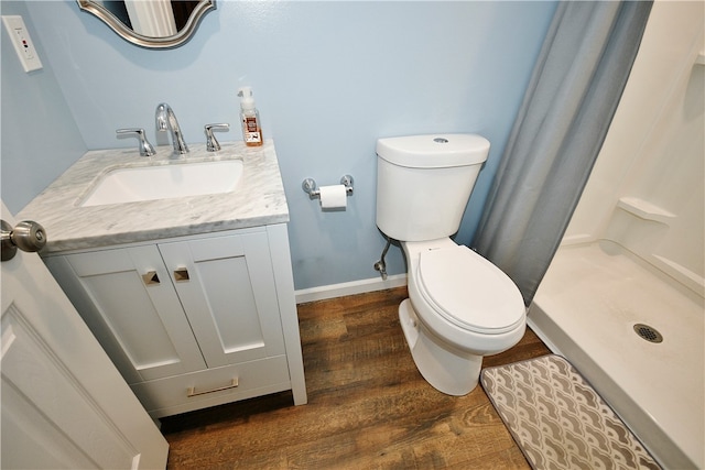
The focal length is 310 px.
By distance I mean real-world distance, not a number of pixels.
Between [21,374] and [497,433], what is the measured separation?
1.32m

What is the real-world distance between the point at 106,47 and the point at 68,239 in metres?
0.63

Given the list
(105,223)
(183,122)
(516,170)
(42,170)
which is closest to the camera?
(105,223)

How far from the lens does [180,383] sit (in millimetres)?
1000

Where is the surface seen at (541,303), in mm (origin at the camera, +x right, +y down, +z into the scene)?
(896, 324, 1484)

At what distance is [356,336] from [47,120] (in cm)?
133

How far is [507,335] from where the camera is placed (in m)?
0.96

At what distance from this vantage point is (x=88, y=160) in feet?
3.34

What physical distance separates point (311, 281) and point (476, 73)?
1.16 metres

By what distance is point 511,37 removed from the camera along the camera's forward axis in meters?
1.14

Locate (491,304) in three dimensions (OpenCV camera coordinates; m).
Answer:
(0.46, 0.23, 1.03)

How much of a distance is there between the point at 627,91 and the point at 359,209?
1314 mm

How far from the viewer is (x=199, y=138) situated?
3.66ft

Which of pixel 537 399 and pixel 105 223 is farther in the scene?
pixel 537 399

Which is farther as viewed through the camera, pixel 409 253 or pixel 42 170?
pixel 409 253

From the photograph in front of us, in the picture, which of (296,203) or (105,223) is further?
(296,203)

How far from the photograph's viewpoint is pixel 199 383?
40.1 inches

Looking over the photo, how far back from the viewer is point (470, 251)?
50.1 inches

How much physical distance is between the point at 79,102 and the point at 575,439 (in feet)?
6.54

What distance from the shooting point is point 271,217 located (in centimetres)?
73

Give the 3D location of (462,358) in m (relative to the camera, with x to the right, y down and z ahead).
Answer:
(0.41, 0.46, 1.18)

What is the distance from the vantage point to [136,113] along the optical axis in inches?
40.6

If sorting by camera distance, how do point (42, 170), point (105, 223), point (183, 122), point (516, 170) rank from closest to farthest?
point (105, 223) < point (42, 170) < point (183, 122) < point (516, 170)
